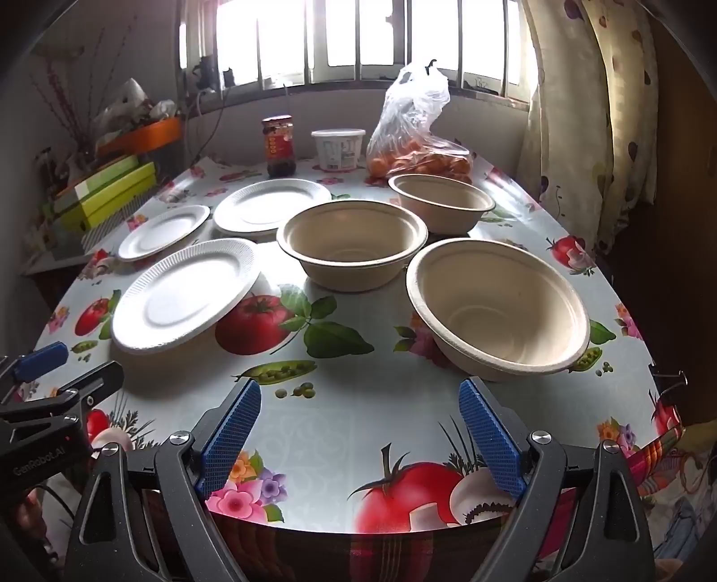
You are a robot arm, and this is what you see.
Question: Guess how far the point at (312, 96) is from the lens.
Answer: Approximately 600 mm

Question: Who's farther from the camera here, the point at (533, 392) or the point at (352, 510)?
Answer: The point at (533, 392)

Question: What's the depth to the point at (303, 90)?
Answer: Approximately 589 mm

